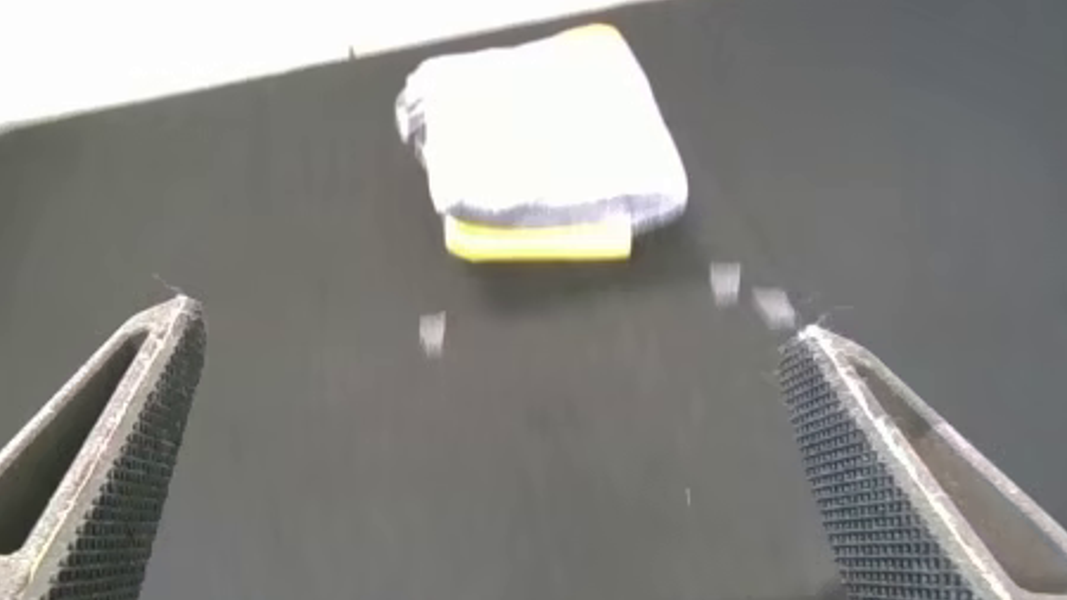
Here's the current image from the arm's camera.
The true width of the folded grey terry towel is 18.1 cm.
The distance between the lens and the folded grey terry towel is 56.7 cm.
